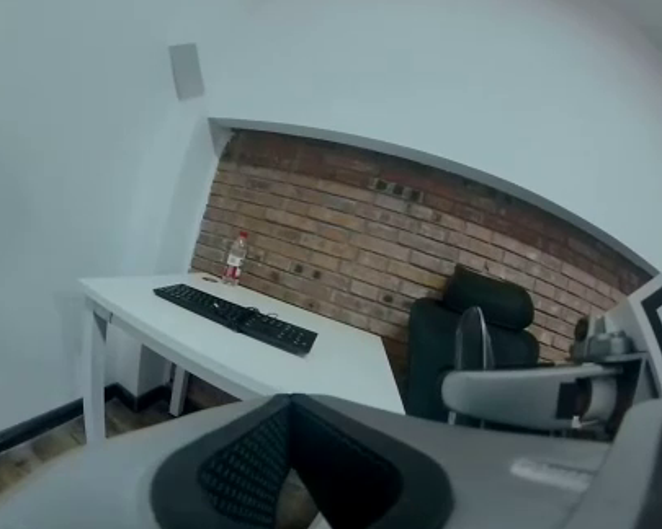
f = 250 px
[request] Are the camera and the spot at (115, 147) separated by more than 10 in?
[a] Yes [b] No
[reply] a
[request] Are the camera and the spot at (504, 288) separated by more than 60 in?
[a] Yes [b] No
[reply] b
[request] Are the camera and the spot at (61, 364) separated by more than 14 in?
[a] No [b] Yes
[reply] b
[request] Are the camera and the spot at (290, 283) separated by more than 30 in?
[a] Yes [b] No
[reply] a
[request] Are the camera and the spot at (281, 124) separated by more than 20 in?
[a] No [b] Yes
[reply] b
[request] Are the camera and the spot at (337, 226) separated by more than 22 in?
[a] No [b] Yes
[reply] b
